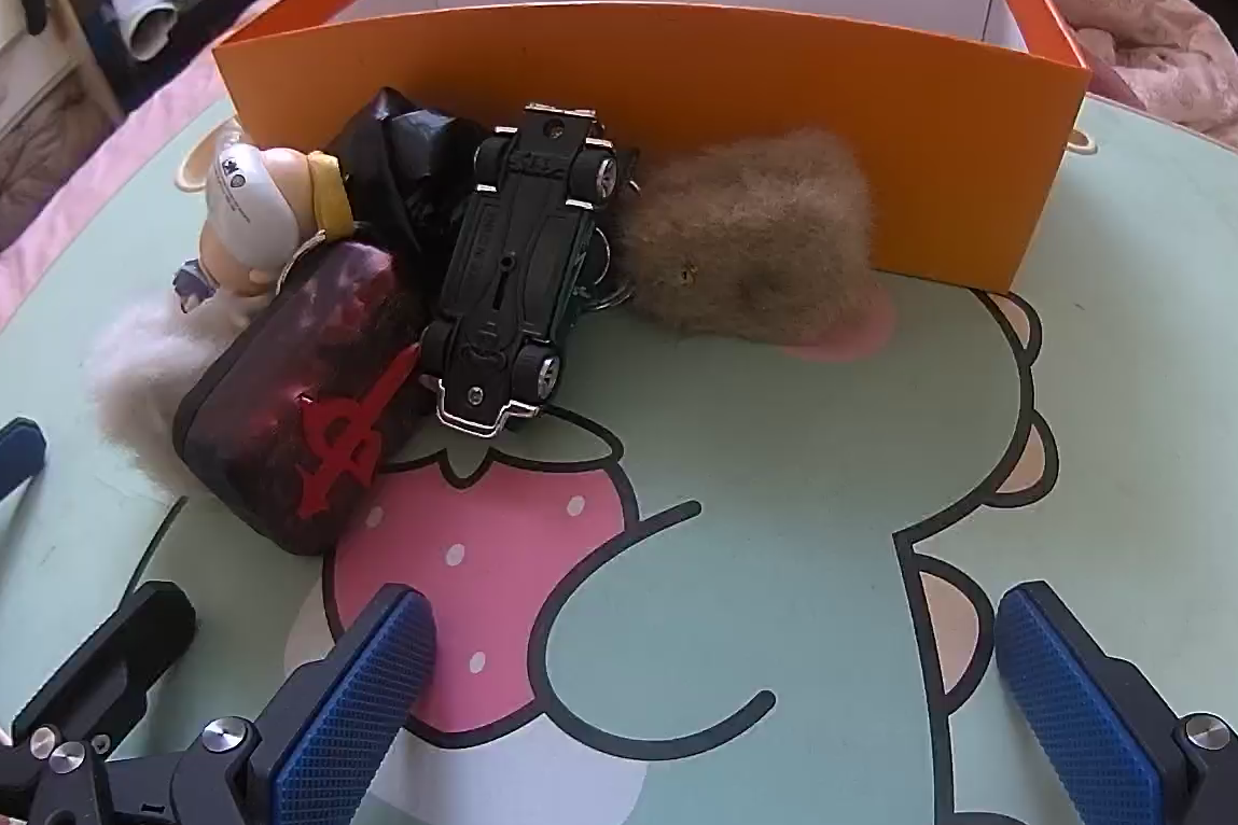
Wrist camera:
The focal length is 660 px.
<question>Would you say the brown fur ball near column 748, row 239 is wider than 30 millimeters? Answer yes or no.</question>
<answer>yes</answer>
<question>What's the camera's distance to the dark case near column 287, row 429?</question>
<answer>110 millimeters</answer>
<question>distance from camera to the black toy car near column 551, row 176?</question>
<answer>134 millimeters</answer>
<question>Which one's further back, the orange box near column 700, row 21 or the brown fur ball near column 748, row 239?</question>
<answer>the brown fur ball</answer>
